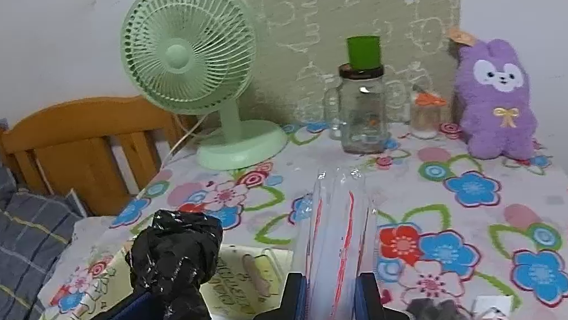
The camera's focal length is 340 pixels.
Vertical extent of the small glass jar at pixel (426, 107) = 8.0 cm
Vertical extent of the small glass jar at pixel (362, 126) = 12.7 cm
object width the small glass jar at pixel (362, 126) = 7.3 cm
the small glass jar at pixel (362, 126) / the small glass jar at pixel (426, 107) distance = 11.6 cm
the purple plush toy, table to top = 15.6 cm
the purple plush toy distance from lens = 48.8 cm
